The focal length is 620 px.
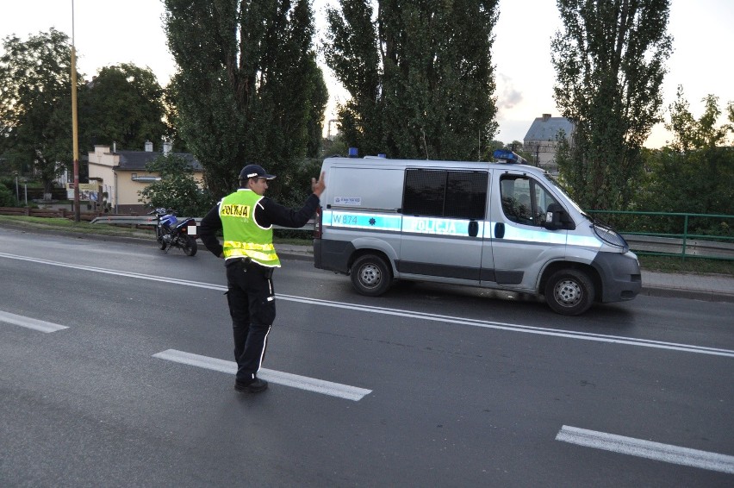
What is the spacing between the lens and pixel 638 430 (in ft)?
15.3

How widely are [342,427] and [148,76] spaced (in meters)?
62.2

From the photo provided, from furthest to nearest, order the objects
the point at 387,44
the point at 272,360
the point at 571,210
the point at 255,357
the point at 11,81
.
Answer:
the point at 11,81 → the point at 387,44 → the point at 571,210 → the point at 272,360 → the point at 255,357

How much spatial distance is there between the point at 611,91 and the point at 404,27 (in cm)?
645

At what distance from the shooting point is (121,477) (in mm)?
3793

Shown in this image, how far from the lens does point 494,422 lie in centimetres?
476

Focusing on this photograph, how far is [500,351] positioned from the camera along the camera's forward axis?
6852mm

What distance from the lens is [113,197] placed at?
174 feet

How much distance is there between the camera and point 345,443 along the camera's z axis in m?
4.31

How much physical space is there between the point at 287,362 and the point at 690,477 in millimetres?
3658

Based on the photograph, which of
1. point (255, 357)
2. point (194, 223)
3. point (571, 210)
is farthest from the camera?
point (194, 223)

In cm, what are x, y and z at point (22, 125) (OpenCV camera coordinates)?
(-3110, -1070, 5581)

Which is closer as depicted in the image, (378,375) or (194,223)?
(378,375)

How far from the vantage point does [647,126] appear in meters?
16.4

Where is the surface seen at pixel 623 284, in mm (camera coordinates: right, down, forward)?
(3631, 580, 8750)

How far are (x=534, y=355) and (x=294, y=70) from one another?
51.1 feet

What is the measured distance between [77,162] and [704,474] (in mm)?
23644

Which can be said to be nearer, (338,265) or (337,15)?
(338,265)

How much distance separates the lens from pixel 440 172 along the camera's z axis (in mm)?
9617

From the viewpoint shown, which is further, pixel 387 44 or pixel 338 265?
pixel 387 44

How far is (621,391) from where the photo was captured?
556 cm

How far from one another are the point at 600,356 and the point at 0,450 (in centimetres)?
566

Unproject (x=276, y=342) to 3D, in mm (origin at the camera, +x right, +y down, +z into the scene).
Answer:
(-1009, 1106, 6926)
